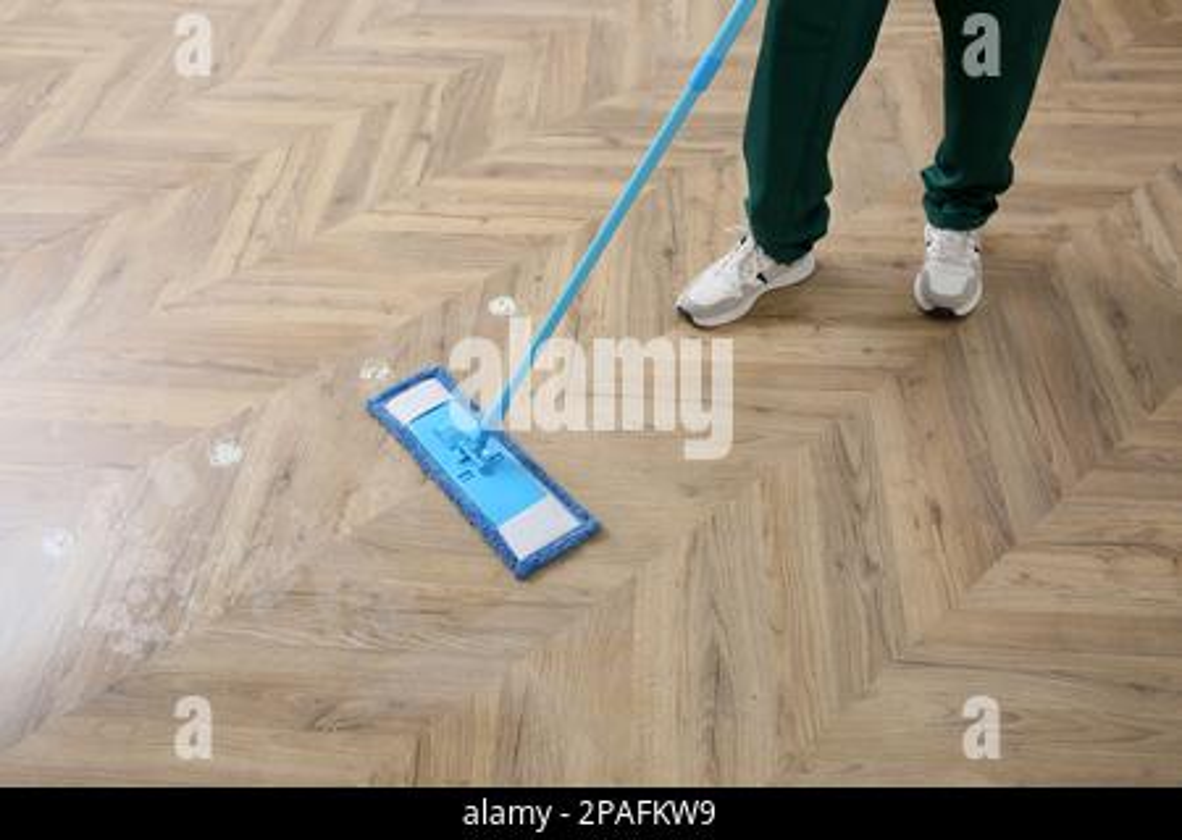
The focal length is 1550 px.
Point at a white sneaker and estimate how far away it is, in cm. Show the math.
Position in the image: (739, 284)
Edges: (678, 311), (810, 253)
Span in the image = sqrt((810 - 678)^2 + (311 - 253)^2) = 144 px
Real span ≈ 24.2 cm
Depth = focal length * real span / span in the image = 1550 * 24.2 / 144 = 260.5 cm
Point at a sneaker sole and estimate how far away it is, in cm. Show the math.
Position in the image: (752, 300)
Edges: (694, 324), (815, 266)
Span in the image = sqrt((815 - 694)^2 + (324 - 266)^2) = 134 px
Real span ≈ 23.2 cm
Depth = focal length * real span / span in the image = 1550 * 23.2 / 134 = 268.4 cm
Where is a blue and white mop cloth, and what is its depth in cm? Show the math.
Position in the image: (484, 476)
Edges: (395, 387), (566, 552)
Span in the image = sqrt((566 - 395)^2 + (552 - 387)^2) = 238 px
Real span ≈ 36.6 cm
Depth = focal length * real span / span in the image = 1550 * 36.6 / 238 = 238.4 cm
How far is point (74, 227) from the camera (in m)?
2.797
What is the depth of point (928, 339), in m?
2.603
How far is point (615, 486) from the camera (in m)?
2.407
